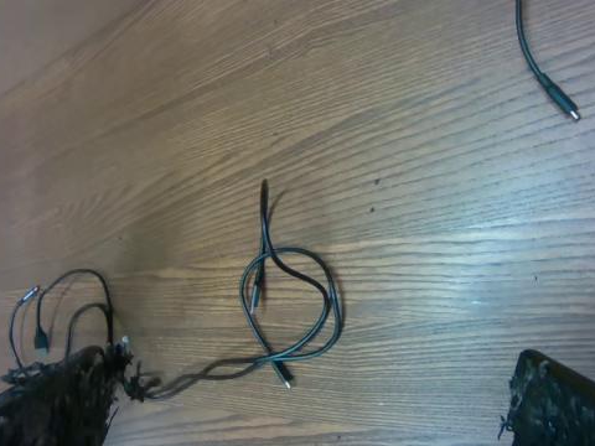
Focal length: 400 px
Depth-wise, of the spot at pixel (42, 231) and the spot at pixel (533, 305), the nearer is the spot at pixel (533, 305).
Comparing how far the spot at pixel (397, 36) and the spot at pixel (560, 42) are from the camera, the nearer is the spot at pixel (560, 42).
In this image, the depth of the spot at pixel (177, 305) is roughly 49.3 cm.
In camera coordinates, the spot at pixel (254, 275) has a depth of 43.1 cm.
Measured point to point, the spot at pixel (254, 275) and the spot at pixel (533, 305) are 26.3 cm apart.
The distance from the camera to the spot at pixel (216, 145) is 47.6 cm.
